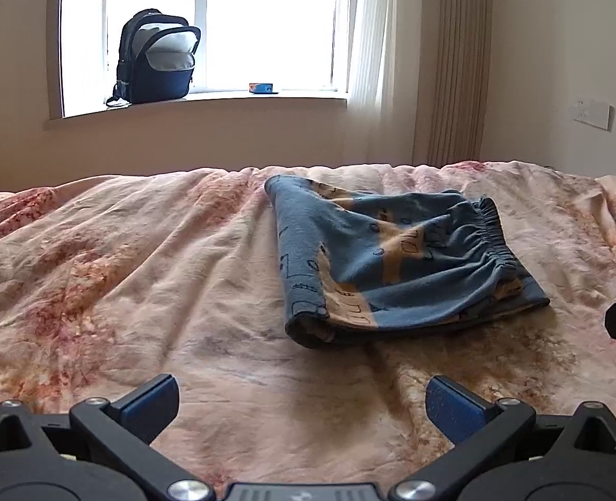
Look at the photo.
Operator: How distant is the small box near (263, 88) from the pink floral bedspread near (90, 288)?
Robot: ~1.680 m
Operator: How much distance separates the camera from the wall switch near (591, 114)?
Robot: 0.977 m.
Operator: What's the length of the vector from the dark backpack near (155, 60) to the point at (583, 18)?
Robot: They're about 1.671 m apart.
